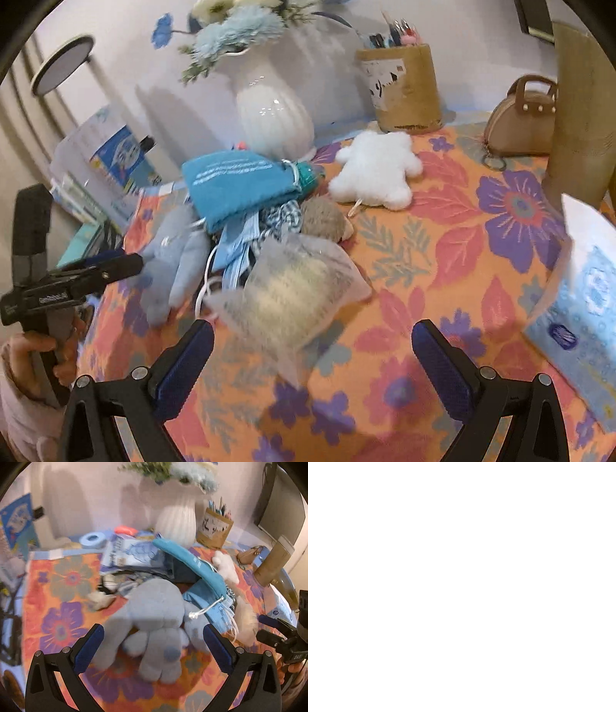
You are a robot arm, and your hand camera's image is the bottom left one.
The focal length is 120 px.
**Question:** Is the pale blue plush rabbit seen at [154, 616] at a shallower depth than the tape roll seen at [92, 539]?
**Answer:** Yes.

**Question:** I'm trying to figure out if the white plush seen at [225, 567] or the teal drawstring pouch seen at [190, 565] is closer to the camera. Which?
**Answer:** Going with the teal drawstring pouch.

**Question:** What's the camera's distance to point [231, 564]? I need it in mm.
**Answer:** Close to 252 mm.

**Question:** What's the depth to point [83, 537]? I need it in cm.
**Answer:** Estimated at 25 cm.

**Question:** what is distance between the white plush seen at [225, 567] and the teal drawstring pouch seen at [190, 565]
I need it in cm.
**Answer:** My estimate is 16 cm.

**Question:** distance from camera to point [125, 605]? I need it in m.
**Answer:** About 0.14 m from the camera.

